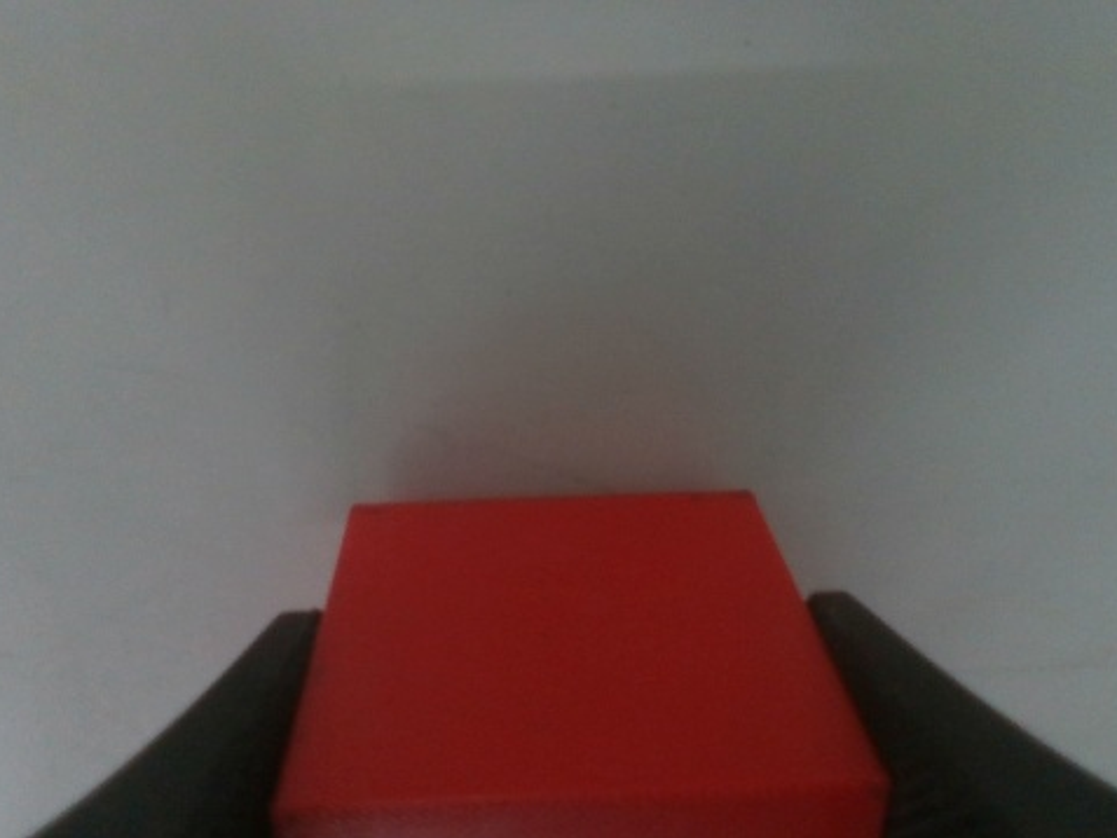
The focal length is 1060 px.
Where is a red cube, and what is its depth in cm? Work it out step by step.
Pixel: (574, 687)
Endpoints: (310, 667), (832, 667)
Span in the image = 832 − 310 = 522 px
Actual span ≈ 5.1 cm
Distance from the camera = focal length × actual span / span in the image = 1060 × 5.1 / 522 = 10.4 cm
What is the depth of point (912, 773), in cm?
8.6
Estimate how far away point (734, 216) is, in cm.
13.3
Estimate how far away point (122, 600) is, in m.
0.135
